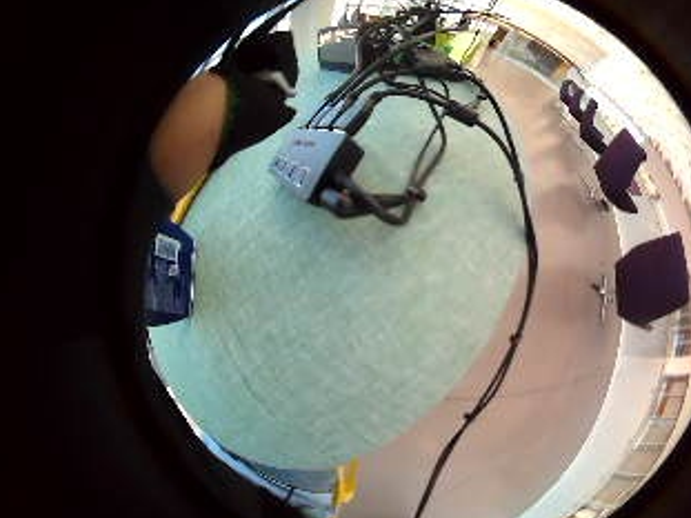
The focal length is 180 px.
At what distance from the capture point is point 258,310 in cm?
12.1

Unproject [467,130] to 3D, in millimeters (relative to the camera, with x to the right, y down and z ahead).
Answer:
(101, -125, 114)

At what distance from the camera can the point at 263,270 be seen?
12.6 cm

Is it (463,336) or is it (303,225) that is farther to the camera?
(303,225)

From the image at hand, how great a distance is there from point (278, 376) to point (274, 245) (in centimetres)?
9.2

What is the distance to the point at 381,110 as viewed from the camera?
0.14 m

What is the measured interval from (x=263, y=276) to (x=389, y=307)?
0.09 meters

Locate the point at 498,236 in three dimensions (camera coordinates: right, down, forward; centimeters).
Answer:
(10.3, -1.6, 9.3)

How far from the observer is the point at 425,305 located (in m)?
0.10

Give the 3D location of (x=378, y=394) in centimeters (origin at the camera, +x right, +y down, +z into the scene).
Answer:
(1.4, 8.7, 9.5)

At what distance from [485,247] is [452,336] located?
0.06m

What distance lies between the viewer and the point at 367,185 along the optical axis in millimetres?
121

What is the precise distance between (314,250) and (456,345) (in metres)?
0.11

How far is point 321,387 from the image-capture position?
0.341 ft

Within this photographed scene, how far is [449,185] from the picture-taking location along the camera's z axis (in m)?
0.11

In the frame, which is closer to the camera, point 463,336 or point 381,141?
point 463,336

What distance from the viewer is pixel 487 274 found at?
0.09m

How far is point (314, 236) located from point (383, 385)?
0.10m

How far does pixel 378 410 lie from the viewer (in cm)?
9.3

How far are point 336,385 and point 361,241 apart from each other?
95mm
